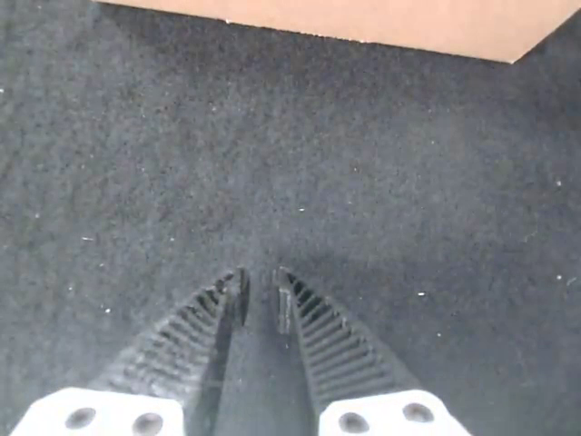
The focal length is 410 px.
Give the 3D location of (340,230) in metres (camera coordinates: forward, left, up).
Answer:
(0.142, -0.019, -0.006)

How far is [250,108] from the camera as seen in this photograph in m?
0.15

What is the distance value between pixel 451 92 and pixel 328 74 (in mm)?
46

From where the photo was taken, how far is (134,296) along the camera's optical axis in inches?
5.33

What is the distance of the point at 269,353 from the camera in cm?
13.5

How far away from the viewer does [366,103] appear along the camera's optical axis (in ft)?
0.49

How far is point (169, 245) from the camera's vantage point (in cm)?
13.8

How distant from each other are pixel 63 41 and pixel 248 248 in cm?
9.9

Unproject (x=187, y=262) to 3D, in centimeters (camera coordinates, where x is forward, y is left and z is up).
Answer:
(13.8, 3.3, -1.7)

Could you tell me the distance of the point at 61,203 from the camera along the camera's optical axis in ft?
0.46

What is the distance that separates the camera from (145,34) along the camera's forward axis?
0.488ft

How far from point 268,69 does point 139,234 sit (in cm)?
7.4

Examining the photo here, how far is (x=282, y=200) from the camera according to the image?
0.14 meters

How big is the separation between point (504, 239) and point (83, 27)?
16.8cm

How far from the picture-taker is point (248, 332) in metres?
0.14

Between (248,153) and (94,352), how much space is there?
8.2cm

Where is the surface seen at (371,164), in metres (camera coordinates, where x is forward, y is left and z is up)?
(0.147, -0.031, 0.017)
